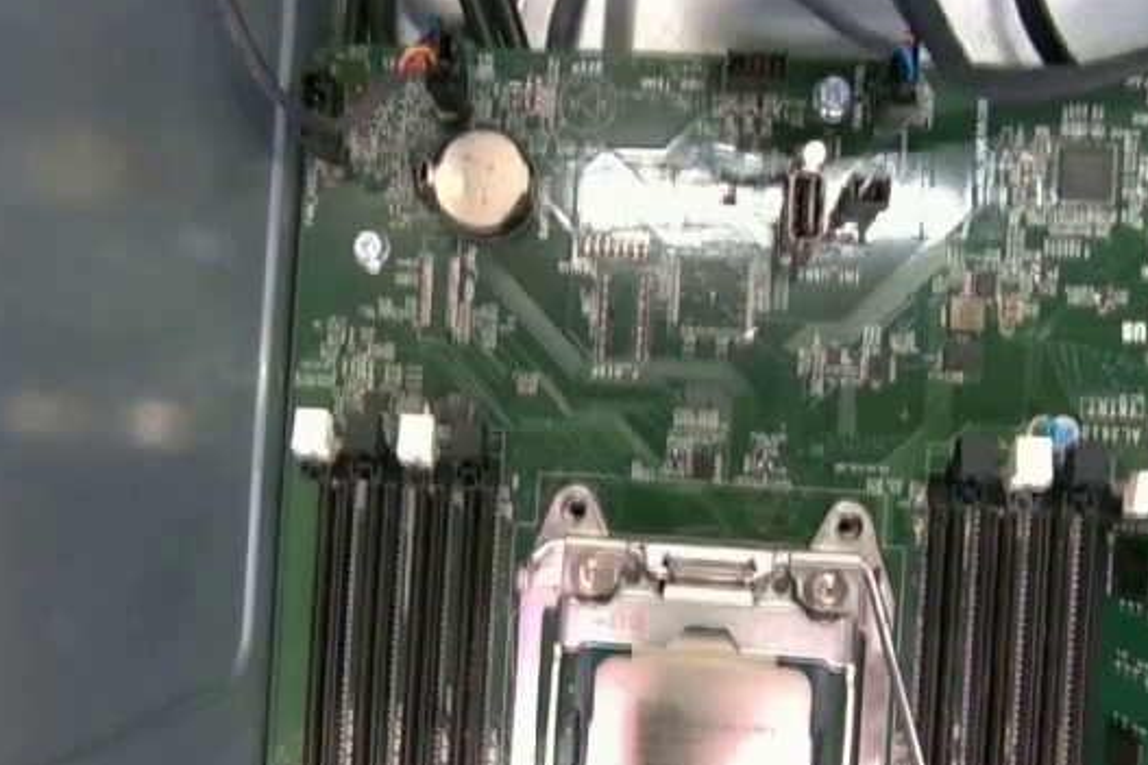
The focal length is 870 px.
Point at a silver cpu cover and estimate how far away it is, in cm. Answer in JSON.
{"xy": [713, 663], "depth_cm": 16.9}
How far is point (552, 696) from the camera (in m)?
0.172
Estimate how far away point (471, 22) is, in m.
0.193
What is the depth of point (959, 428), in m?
0.175
